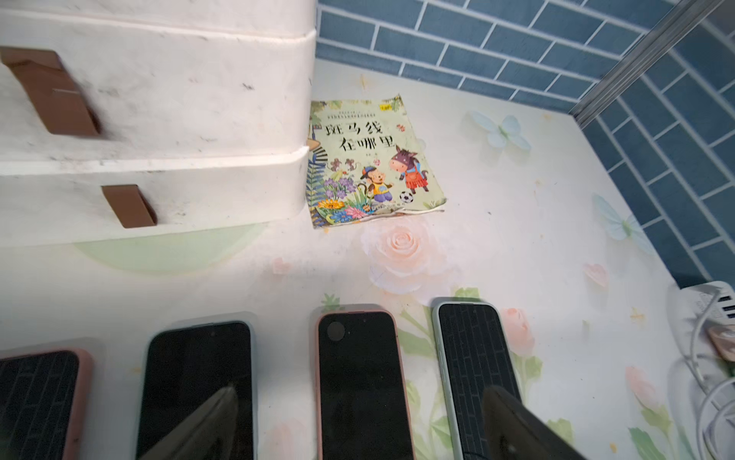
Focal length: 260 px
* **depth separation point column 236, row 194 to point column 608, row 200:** 22 centimeters
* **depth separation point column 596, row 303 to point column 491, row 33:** 10 centimeters
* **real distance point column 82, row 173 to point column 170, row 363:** 13 centimeters
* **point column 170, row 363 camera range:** 19 centimeters
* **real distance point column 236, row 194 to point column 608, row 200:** 57 centimeters
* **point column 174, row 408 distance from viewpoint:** 18 centimeters
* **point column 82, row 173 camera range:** 16 centimeters
